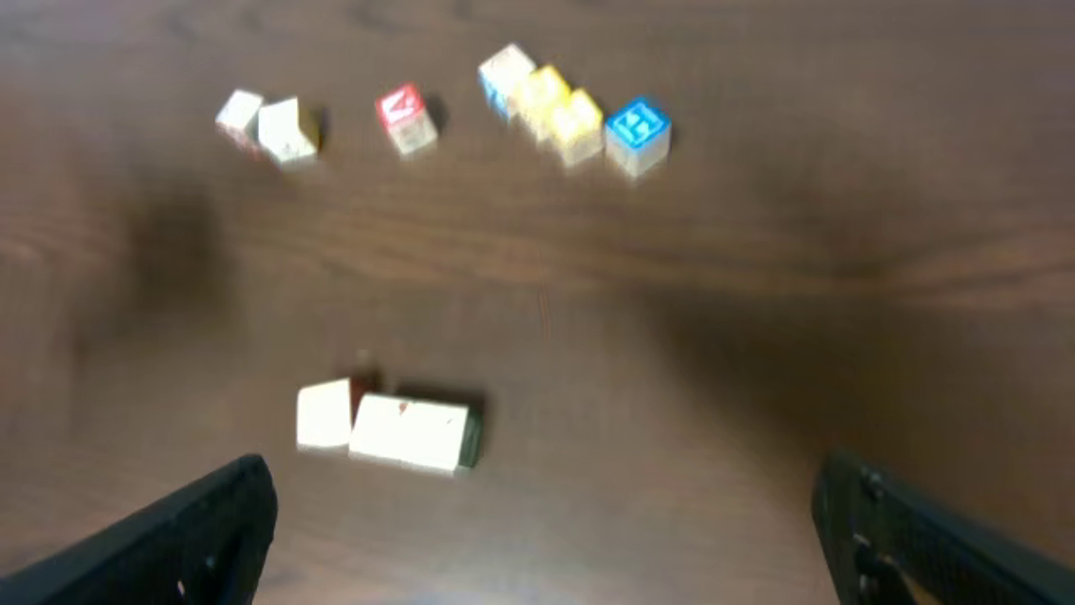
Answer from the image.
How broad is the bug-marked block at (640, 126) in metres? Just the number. 0.041
